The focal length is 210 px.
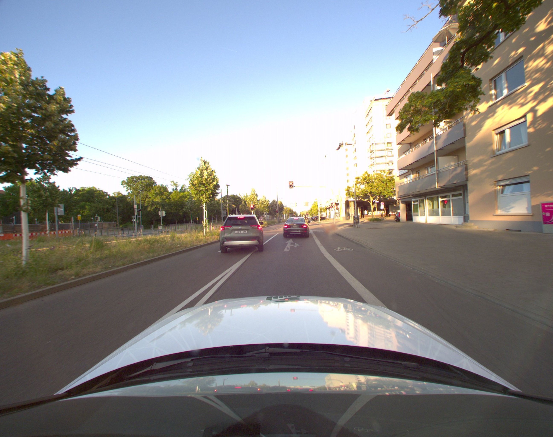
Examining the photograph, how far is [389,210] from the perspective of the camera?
5459 cm

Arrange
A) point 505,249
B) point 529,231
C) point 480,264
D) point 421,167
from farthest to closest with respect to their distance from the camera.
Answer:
point 421,167 → point 529,231 → point 505,249 → point 480,264

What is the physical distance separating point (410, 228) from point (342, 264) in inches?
467

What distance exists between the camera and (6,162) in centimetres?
533

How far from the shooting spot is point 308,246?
393 inches

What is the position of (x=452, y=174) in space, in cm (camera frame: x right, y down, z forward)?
(1193, -292, 1433)

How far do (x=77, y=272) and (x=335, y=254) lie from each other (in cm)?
785

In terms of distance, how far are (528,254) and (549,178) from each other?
6.07 m

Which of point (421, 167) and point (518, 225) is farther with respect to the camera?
point (421, 167)

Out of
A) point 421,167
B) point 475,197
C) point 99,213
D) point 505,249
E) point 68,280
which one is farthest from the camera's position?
point 99,213

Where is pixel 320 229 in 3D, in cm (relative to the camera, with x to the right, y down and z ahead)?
(419, 131, 2181)

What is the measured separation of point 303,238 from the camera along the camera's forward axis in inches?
532

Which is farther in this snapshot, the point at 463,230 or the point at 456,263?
the point at 463,230

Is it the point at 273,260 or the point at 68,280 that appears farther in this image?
the point at 273,260

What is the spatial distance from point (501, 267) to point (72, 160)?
484 inches

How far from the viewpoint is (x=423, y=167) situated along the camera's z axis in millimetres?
20543

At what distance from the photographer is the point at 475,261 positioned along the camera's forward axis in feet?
18.5

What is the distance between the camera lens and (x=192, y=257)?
7.97 metres

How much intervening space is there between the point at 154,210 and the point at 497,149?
73.0 metres

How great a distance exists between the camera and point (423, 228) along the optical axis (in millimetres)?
14492

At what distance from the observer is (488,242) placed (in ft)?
25.7

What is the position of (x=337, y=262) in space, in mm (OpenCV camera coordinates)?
(1819, 1420, 6592)

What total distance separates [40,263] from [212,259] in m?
4.84
